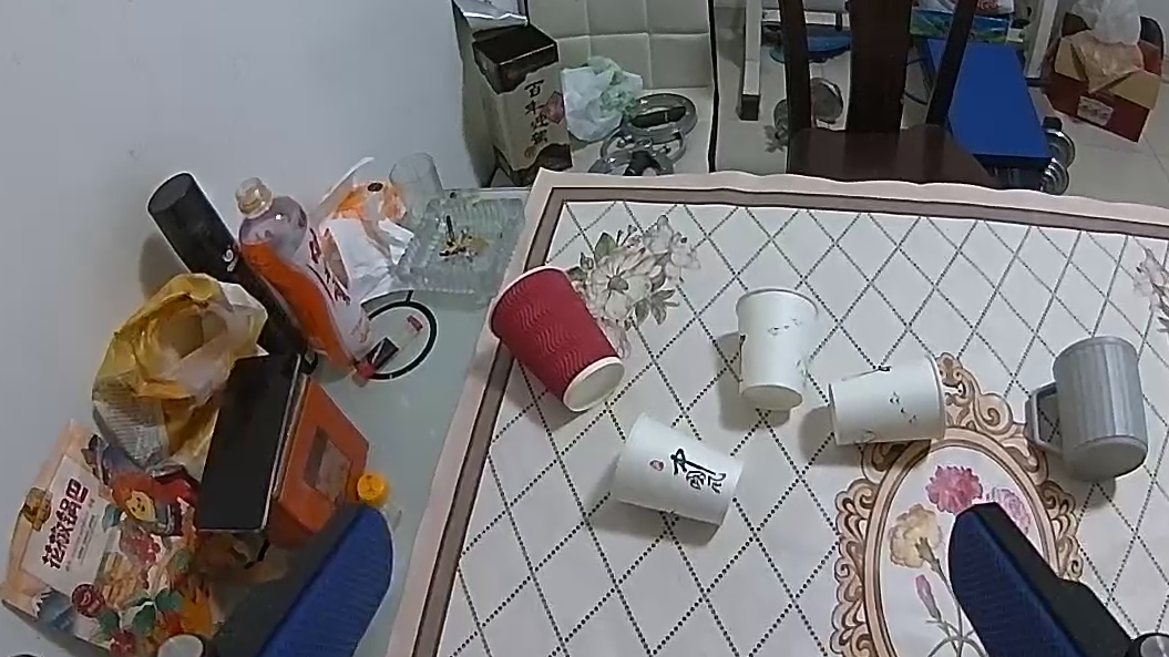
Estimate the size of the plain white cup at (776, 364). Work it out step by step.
Actual size ≈ 10.3 cm
Edges: (776, 288), (776, 410)
Size in the image = 410 − 288 = 122 px
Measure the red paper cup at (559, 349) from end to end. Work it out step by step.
Actual size ≈ 12.7 cm
Edges: (514, 280), (595, 403)
Size in the image = √((595 − 514)² + (403 − 280)²) = 147 px
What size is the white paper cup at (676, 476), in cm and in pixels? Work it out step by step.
Actual size ≈ 8.8 cm
Edges: (620, 453), (731, 499)
Size in the image = √((731 − 620)² + (499 − 453)²) = 120 px
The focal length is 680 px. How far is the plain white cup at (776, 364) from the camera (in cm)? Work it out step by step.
Depth = focal length × actual size ÷ size in the image = 680 × 10.3 ÷ 122 = 57.4 cm
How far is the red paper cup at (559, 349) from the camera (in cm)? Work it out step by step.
Depth = focal length × actual size ÷ size in the image = 680 × 12.7 ÷ 147 = 58.7 cm
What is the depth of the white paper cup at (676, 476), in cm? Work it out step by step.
Depth = focal length × actual size ÷ size in the image = 680 × 8.8 ÷ 120 = 49.9 cm
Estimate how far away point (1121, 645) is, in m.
0.070
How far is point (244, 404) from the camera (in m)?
0.473
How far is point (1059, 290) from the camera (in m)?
0.633
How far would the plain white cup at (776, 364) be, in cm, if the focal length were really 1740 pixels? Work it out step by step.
Depth = focal length × actual size ÷ size in the image = 1740 × 10.3 ÷ 122 = 146.9 cm
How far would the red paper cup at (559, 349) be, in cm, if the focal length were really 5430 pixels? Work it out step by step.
Depth = focal length × actual size ÷ size in the image = 5430 × 12.7 ÷ 147 = 469.1 cm
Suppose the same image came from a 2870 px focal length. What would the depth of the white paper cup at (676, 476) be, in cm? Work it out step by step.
Depth = focal length × actual size ÷ size in the image = 2870 × 8.8 ÷ 120 = 210.5 cm
